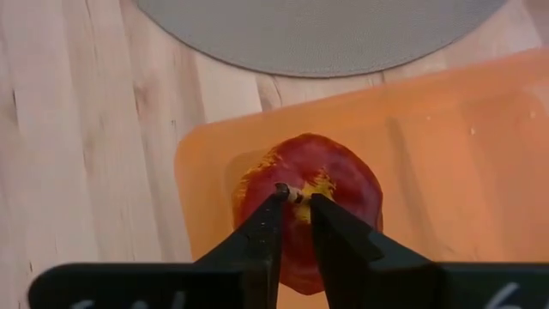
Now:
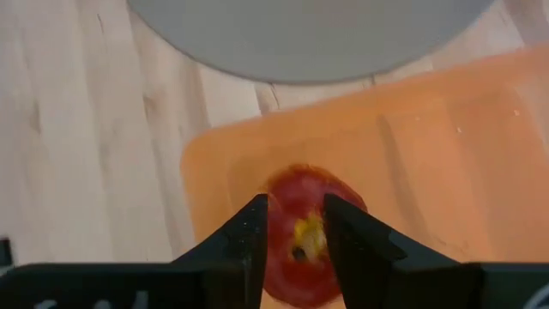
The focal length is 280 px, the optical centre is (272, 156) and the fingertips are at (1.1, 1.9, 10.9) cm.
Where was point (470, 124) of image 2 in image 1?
[484, 125]
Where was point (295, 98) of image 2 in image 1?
[299, 92]
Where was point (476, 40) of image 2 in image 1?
[492, 37]
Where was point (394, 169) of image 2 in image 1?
[403, 171]
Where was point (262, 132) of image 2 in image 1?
[263, 129]
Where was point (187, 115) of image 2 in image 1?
[181, 108]
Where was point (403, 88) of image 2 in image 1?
[415, 86]
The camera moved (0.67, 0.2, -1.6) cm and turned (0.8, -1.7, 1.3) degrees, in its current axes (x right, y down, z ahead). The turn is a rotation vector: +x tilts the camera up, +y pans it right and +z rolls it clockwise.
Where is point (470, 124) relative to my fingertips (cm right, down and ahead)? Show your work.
In image 1: (484, 125)
Lens distortion: small
Corrected for the turn = (484, 125) rotated by (-0.8, 1.7, -1.3) degrees = (496, 123)
Disparity in x = 496 - 470 = 26 px
Pixels from centre = 496 - 272 = 224 px
Depth = (focal length × move right - pixels from centre × move ahead) / disparity = (280 × 0.67 - 224 × (-1.6)) / 26 = (187.6 - (-358.4)) / 26 = 546 / 26 = 21.0 cm
Right of the camera ≈ 15.0 cm
Down from the camera ≈ -2.5 cm
Offset = (right, down, depth) - fingertips = (15.0, -2.5, 21.0) - (1.1, 1.9, 10.9) = (13.9, -4.4, 10.1) cm
Would the fingertips close on that exact spot? no
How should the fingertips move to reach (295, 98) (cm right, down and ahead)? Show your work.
In image 1: (299, 92)
Lens distortion: small
Corrected for the turn = (299, 92) rotated by (-0.8, 1.7, -1.3) degrees = (306, 95)
Disparity in x = 306 - 295 = 11 px
Pixels from centre = 306 - 272 = 34 px
Depth = (focal length × move right - pixels from centre × move ahead) / disparity = (280 × 0.67 - 34 × (-1.6)) / 11 = (187.6 - (-54.4)) / 11 = 242 / 11 = 22.0 cm
Right of the camera = (x - centre x) × depth / focal length = (295 - 272) × 22.0 / 280 = 1.8 cm
Down from the camera = (y - centre y) × depth / focal length = (98 - 156) × 22.0 / 280 = -4.6 cm
Offset = (right, down, depth) - fingertips = (1.8, -4.6, 22.0) - (1.1, 1.9, 10.9) = (0.7, -6.5, 11.1) cm
Would the fingertips close on that exact spot? no
